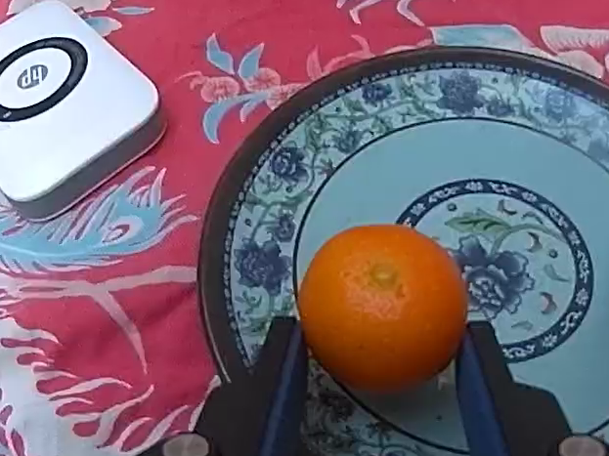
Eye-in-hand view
**Question:** Is the orange located at (382, 308) more than 6cm in width?
**Answer:** no

**Question:** If you use the patterned plate located at (245, 239) as a reference, is the orange located at (382, 308) on the left or the right in the photo?
**Answer:** right

